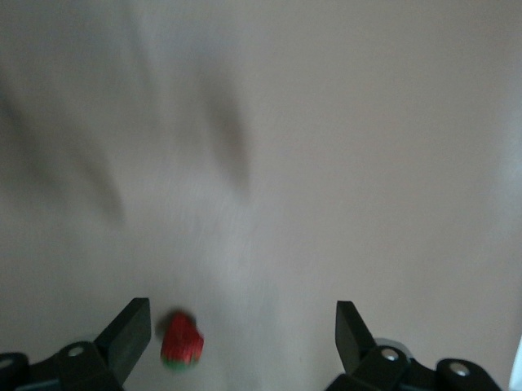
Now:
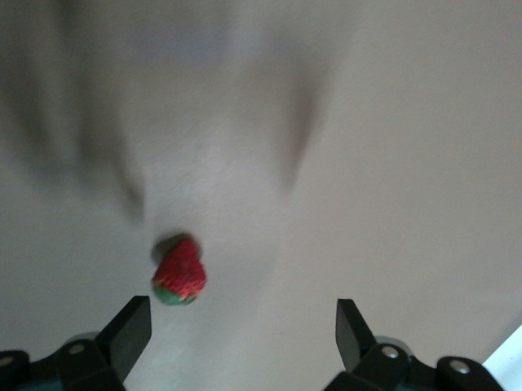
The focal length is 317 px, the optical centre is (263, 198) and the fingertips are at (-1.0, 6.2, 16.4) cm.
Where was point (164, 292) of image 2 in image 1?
[170, 362]
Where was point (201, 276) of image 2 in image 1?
[196, 339]
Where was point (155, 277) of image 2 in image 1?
[162, 352]
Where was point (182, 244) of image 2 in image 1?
[175, 319]
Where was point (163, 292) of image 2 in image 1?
[170, 363]
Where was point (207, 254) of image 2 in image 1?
[200, 318]
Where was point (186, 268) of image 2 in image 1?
[182, 337]
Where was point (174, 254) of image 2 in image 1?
[170, 330]
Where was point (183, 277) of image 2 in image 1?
[182, 345]
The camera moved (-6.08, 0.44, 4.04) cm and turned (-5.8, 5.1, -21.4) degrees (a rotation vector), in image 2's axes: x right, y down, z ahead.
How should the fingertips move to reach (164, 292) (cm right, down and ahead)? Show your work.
In image 1: (170, 362)
Lens distortion: small
With the camera's turn undone = (170, 362) rotated by (5.8, -5.1, 21.4) degrees = (95, 280)
Parallax in x = 95 - 164 = -69 px
Pixels from centre = 95 - 263 = -168 px
Depth = (focal length × move right - pixels from centre × move ahead) / parallax = (317 × (-6.08) - (-168) × 4.04) / (-69) = (-1927.36 - (-678.72)) / (-69) = -1248.64 / (-69) = 18.1 cm
Right of the camera = (x - centre x) × depth / focal length = (164 - 263) × 18.1 / 317 = -5.7 cm
Down from the camera = (y - centre y) × depth / focal length = (292 - 198) × 18.1 / 317 = 5.4 cm
From the fingertips = (right, down, depth) - fingertips = (-5.7, 5.4, 18.1) - (-1.0, 6.2, 16.4) = (-4.7, -0.8, 1.7) cm
Between the fingers? no
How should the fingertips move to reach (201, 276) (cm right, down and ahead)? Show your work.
In image 1: (196, 339)
Lens distortion: small
With the camera's turn undone = (196, 339) rotated by (5.8, -5.1, 21.4) degrees = (128, 268)
Parallax in x = 128 - 201 = -73 px
Pixels from centre = 128 - 263 = -135 px
Depth = (focal length × move right - pixels from centre × move ahead) / parallax = (317 × (-6.08) - (-135) × 4.04) / (-73) = (-1927.36 - (-545.4)) / (-73) = -1381.96 / (-73) = 18.9 cm
Right of the camera = (x - centre x) × depth / focal length = (201 - 263) × 18.9 / 317 = -3.7 cm
Down from the camera = (y - centre y) × depth / focal length = (276 - 198) × 18.9 / 317 = 4.7 cm
From the fingertips = (right, down, depth) - fingertips = (-3.7, 4.7, 18.9) - (-1.0, 6.2, 16.4) = (-2.7, -1.5, 2.5) cm
Between the fingers? no
